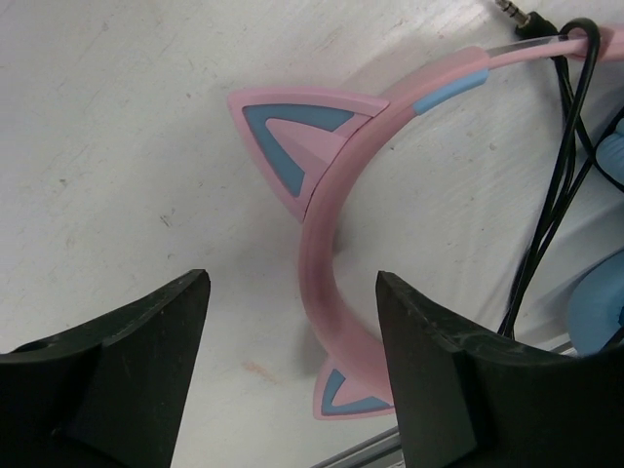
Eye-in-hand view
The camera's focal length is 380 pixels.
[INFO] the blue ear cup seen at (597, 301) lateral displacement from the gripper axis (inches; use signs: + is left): -5.7
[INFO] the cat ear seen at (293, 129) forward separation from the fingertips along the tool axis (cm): 2.8
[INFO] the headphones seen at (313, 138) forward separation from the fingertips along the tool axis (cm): 2.6
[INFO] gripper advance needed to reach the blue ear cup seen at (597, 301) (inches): 0.4
